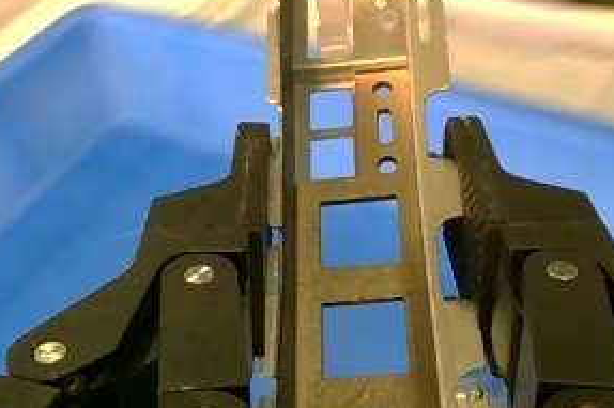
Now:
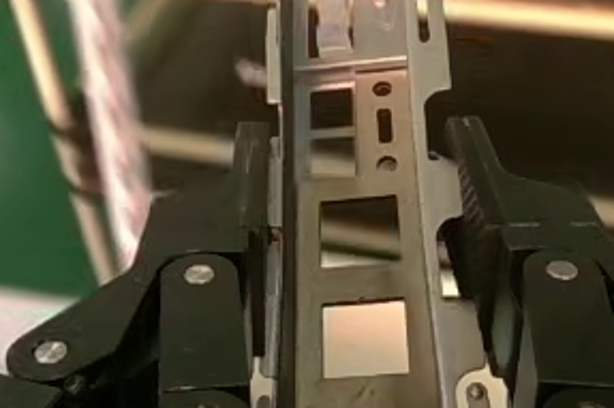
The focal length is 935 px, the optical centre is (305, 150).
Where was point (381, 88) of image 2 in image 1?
moved
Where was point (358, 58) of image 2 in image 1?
moved
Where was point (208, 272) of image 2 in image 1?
on the gripper
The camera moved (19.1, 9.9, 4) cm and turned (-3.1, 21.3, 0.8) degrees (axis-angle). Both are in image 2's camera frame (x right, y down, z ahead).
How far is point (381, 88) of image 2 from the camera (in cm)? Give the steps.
Match in image 1: it moved, so can't triangulate
Depth by eye ≈ 17.4 cm
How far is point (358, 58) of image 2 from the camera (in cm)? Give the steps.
Match in image 1: it moved, so can't triangulate
Depth by eye ≈ 17.9 cm
